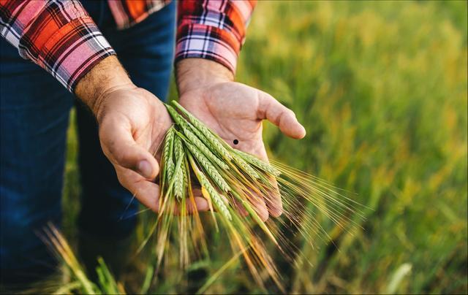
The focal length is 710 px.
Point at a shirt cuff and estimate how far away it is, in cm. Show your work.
Location: (72, 51)
Endpoints: (44, 68), (102, 33)
Span in pixels = sqrt((102 - 44)**2 + (68 - 33)**2) = 68 px
Actual span ~ 7.8 cm
Depth = focal length * actual span / span in pixels = 710 * 7.8 / 68 = 81.4 cm
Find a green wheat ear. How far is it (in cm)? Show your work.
Location: (180, 169)
Endpoints: (178, 136), (180, 200)
Span in pixels = sqrt((180 - 178)**2 + (200 - 136)**2) = 64 px
Actual span ~ 7.1 cm
Depth = focal length * actual span / span in pixels = 710 * 7.1 / 64 = 78.8 cm
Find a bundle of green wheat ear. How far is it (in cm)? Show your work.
Location: (236, 197)
Endpoints: (161, 171), (343, 228)
Span in pixels = sqrt((343 - 161)**2 + (228 - 171)**2) = 191 px
Actual span ~ 22.3 cm
Depth = focal length * actual span / span in pixels = 710 * 22.3 / 191 = 82.9 cm
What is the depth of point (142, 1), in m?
0.939
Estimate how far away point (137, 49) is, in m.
1.025
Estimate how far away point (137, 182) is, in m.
0.818
